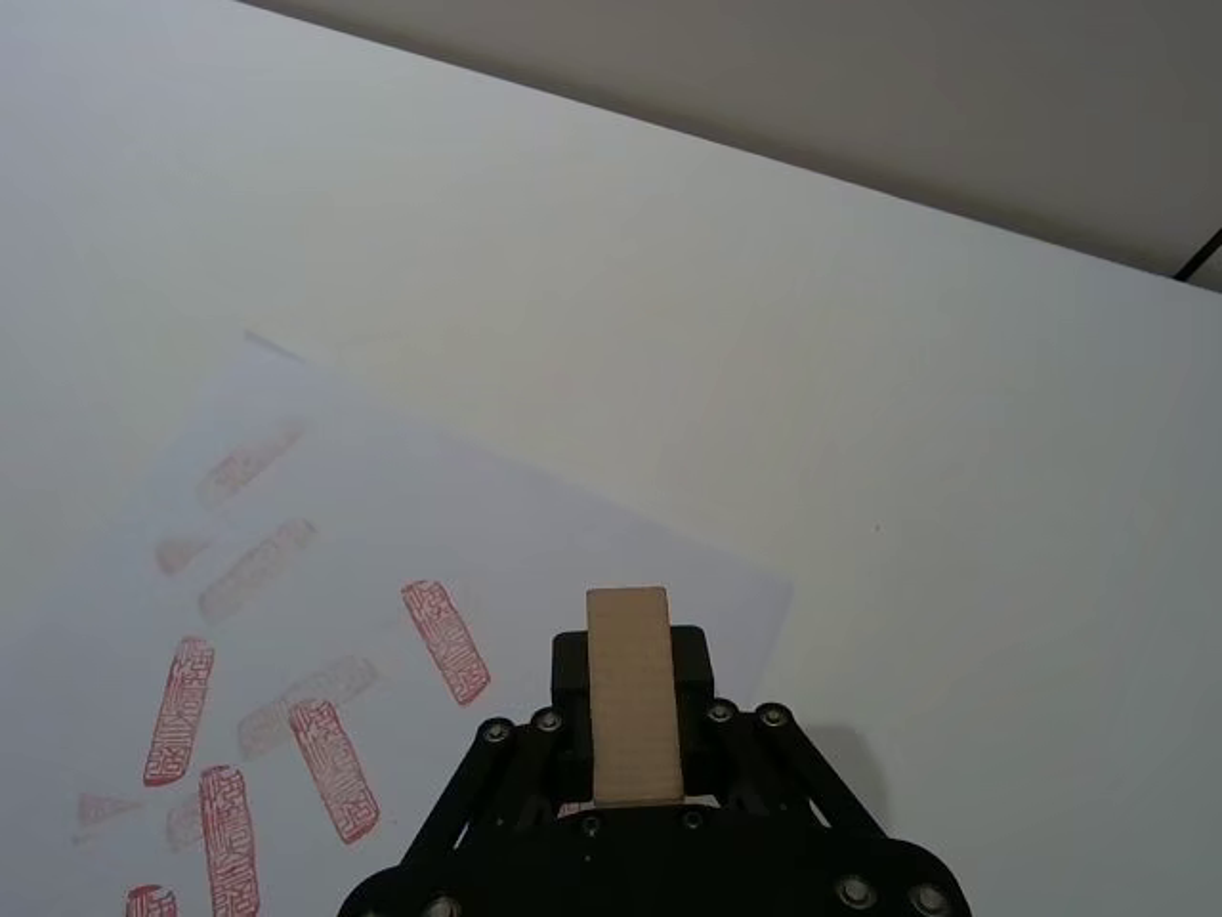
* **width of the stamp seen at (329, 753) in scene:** 1.3 cm.
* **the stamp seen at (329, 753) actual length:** 4.1 cm.
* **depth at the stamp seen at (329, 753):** 21.1 cm.
